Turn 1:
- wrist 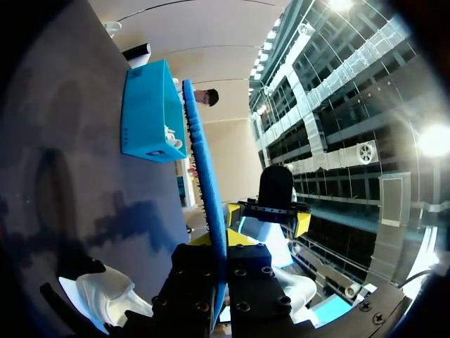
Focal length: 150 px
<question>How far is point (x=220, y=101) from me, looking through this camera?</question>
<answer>Close to 8 feet.</answer>
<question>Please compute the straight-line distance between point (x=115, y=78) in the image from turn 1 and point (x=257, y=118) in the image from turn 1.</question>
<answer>Somewhere around 25 feet.</answer>
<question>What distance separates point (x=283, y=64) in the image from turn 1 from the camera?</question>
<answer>Its depth is about 14 feet.</answer>
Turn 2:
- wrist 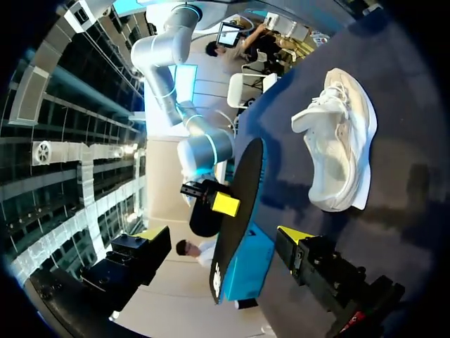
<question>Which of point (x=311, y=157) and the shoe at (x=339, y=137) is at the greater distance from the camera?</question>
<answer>It's point (x=311, y=157).</answer>
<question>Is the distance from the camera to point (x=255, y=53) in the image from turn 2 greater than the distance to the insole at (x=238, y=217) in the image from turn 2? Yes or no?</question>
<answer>yes</answer>
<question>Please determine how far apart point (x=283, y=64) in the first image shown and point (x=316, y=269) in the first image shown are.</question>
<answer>27 feet</answer>
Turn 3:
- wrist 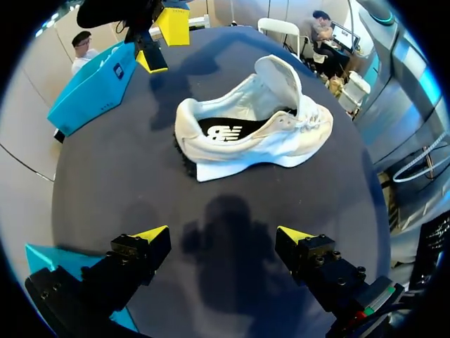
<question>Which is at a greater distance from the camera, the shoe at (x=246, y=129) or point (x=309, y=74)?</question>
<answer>Point (x=309, y=74) is the farther one.</answer>
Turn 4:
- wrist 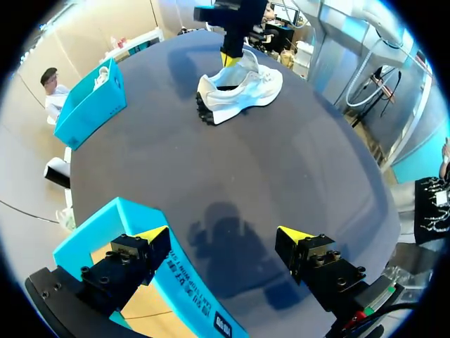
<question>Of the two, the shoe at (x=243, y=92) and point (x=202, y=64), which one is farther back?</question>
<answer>It would be point (x=202, y=64).</answer>
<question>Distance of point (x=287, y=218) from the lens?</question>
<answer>About 1 foot from the camera.</answer>
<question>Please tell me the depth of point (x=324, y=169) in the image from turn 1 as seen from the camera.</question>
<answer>The camera is 13 feet from point (x=324, y=169) in the image from turn 1.</answer>
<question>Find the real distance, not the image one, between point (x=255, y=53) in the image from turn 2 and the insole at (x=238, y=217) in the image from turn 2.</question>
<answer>About 7 feet, straight-line.</answer>
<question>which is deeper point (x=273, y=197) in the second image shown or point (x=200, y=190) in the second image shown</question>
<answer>It's point (x=273, y=197) in the second image shown.</answer>
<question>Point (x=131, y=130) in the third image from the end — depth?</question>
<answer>Close to 18 feet.</answer>
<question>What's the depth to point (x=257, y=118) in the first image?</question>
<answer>Looks like 24 feet.</answer>
